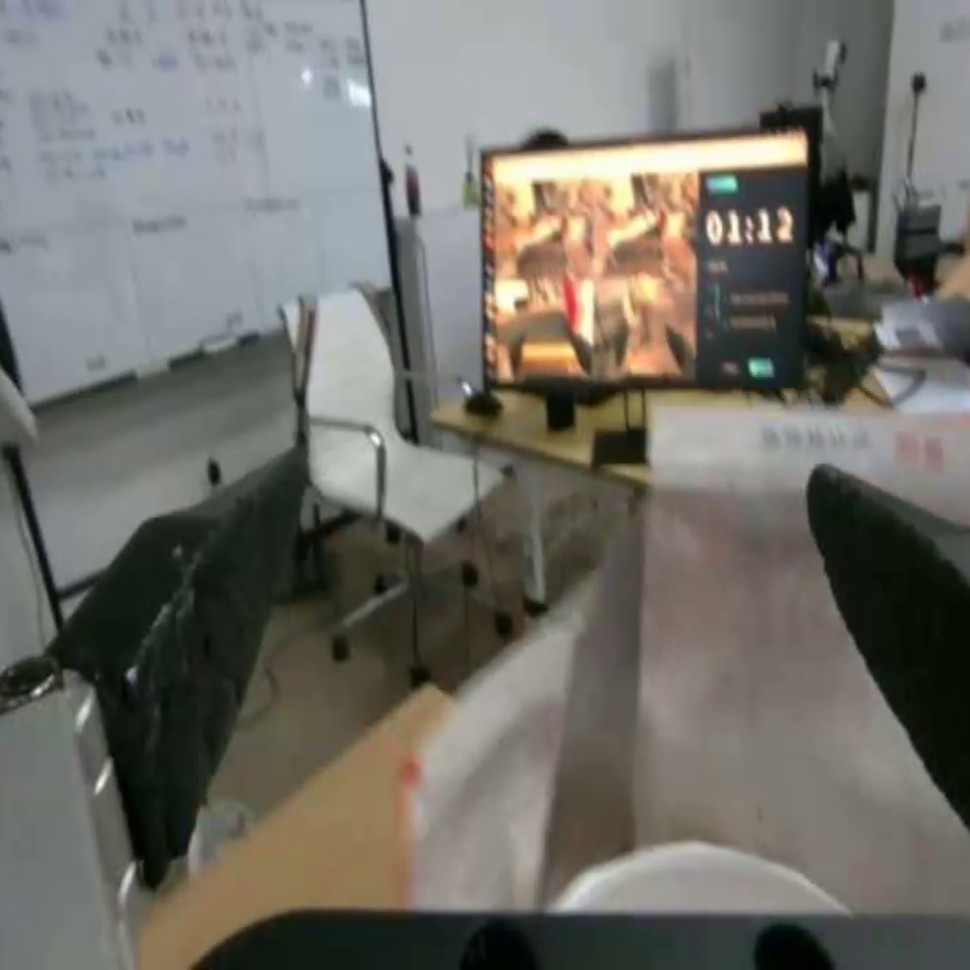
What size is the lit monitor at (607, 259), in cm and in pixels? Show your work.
True size ≈ 63.1 cm
Opposite edges: (481, 259), (806, 259)
Size in the image = 806 - 481 = 325 px
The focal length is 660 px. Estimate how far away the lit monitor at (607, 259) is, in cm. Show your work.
Distance from the camera = focal length · true size / size in the image = 660 · 63.1 / 325 = 128.1 cm
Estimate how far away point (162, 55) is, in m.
2.391
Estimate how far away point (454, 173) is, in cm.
357.2
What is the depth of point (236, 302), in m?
2.719
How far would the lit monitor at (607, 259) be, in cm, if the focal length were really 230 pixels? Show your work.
Distance from the camera = focal length · true size / size in the image = 230 · 63.1 / 325 = 44.7 cm
